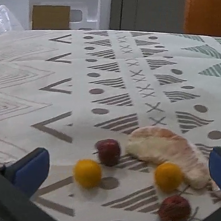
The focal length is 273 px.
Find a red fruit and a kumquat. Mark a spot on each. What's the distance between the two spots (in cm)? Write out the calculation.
Red fruit: pixel (108, 151), depth ≈ 24.0 cm
Kumquat: pixel (87, 172), depth ≈ 21.6 cm
Offset in the image plane ≈ 2.0 cm
Depth offset = 24.0 - 21.6 = 2.4 cm
Straight-line distance = √(offset in the image plane² + depth offset²) = √(2.0² + 2.4²) = 3.1 cm
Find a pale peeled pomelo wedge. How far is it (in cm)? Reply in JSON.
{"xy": [170, 157], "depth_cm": 24.5}
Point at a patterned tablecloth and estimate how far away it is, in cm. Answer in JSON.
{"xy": [5, 91], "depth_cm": 32.7}
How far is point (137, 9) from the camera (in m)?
1.716
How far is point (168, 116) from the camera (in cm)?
30.8
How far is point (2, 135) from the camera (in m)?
0.256
